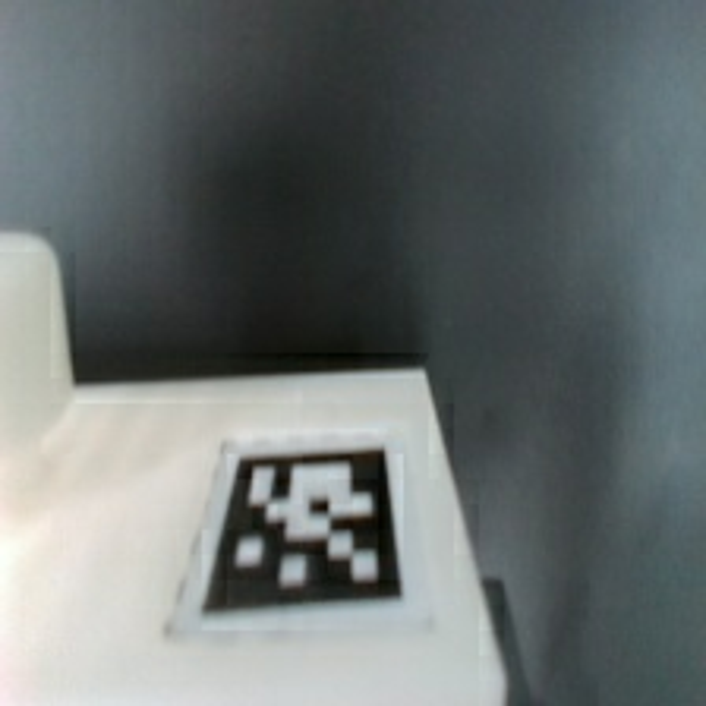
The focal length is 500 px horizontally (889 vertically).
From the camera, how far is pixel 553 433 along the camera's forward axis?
0.099 m

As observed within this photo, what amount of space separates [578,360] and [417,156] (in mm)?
39

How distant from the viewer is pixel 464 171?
0.091 meters

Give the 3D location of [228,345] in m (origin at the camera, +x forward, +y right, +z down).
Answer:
(0.093, -0.024, 0.000)

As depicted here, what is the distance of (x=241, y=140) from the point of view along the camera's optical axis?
0.088 metres

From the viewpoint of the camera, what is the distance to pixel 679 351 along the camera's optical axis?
0.320 feet

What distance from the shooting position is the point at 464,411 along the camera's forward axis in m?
0.098

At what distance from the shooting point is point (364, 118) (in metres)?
0.088

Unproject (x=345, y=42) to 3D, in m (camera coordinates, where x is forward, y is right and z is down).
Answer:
(0.086, -0.002, -0.030)

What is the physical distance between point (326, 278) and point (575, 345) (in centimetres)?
4.9

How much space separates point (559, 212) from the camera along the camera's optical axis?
0.303 feet

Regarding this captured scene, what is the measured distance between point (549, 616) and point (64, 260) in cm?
10.3

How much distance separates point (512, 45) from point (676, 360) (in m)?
0.048

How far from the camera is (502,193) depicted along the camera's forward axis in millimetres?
91
